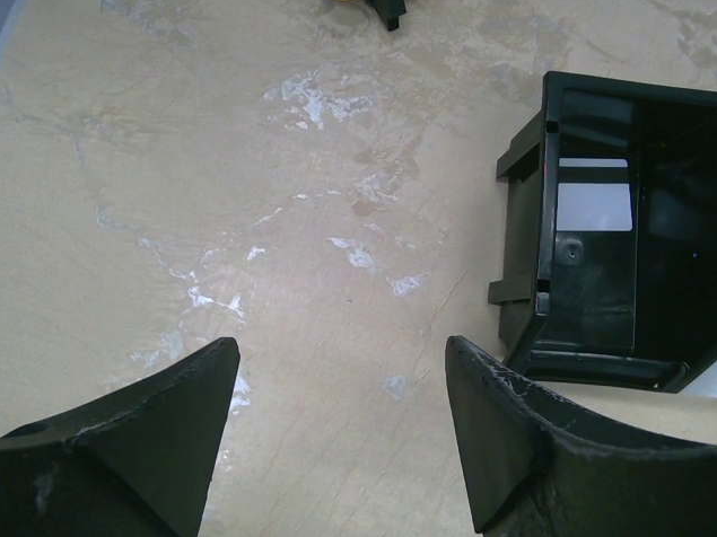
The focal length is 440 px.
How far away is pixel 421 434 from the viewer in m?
0.30

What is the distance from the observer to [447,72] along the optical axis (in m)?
0.33

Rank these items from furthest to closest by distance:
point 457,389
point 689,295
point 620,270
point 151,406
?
1. point 620,270
2. point 689,295
3. point 457,389
4. point 151,406

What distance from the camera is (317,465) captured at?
293mm

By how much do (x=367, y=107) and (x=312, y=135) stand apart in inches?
1.81

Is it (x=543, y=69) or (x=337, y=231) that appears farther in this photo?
(x=543, y=69)

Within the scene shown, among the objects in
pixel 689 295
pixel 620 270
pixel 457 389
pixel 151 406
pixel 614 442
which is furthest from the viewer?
pixel 620 270

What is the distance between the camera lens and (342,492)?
29.2 centimetres

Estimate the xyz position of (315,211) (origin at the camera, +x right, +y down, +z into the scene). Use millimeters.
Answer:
(-30, -40, 312)

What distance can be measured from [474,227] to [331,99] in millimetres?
140

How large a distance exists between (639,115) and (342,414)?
0.27 meters

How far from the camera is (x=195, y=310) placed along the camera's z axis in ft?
0.99

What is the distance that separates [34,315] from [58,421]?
0.900ft

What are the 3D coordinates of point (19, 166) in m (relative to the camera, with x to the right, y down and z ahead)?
(-0.237, -0.072, 0.308)

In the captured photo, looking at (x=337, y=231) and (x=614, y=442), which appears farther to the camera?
(x=337, y=231)

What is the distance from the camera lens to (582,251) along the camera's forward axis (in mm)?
314

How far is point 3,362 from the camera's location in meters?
0.29

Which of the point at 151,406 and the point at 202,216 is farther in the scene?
the point at 202,216

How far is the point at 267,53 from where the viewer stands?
0.32m

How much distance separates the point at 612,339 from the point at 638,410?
0.05 meters

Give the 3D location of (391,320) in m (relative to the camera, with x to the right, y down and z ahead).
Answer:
(0.023, 0.036, 0.305)

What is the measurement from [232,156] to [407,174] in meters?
0.13

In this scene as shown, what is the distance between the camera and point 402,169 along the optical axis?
318 mm
